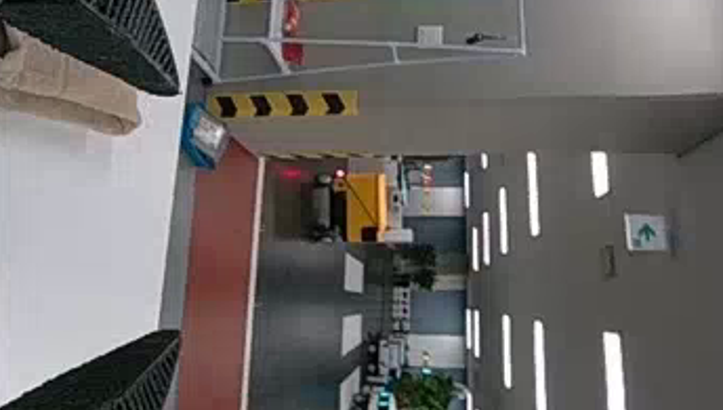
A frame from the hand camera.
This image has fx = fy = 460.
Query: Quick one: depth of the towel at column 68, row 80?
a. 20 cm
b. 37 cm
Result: b
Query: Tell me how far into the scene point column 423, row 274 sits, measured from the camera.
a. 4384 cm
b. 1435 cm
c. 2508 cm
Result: b
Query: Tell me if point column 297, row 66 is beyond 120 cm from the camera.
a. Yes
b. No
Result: a
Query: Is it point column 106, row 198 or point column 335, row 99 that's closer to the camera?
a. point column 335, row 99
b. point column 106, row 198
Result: b
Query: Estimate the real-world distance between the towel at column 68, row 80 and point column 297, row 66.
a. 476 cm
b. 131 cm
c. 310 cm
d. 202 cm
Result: d
